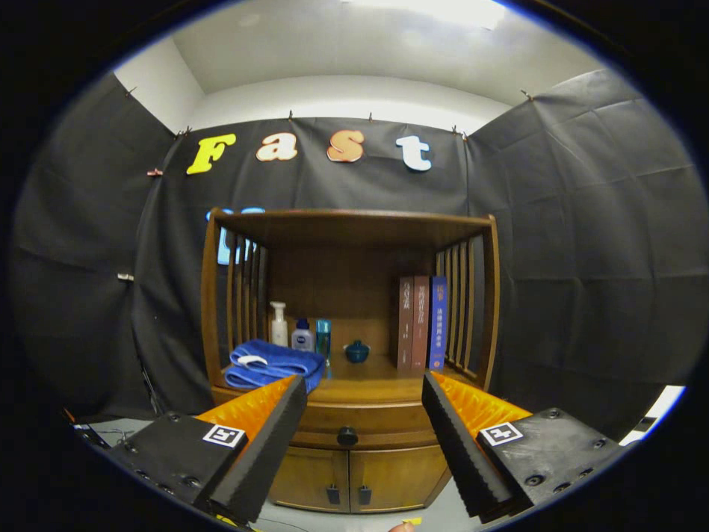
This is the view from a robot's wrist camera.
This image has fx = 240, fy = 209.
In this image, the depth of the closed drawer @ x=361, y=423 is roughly 346 mm.
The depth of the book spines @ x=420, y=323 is 557 mm.
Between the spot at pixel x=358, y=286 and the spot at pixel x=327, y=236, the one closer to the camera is the spot at pixel x=327, y=236.
